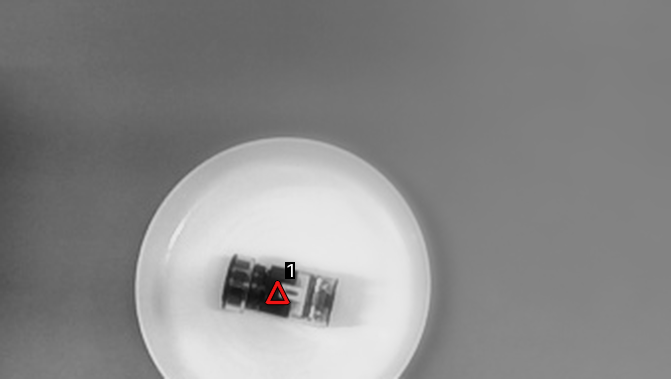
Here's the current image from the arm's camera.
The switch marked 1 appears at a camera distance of 45.6 centimeters.
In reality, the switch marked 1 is 2.9 centimeters wide.
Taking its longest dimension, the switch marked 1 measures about 6.5 centimeters.
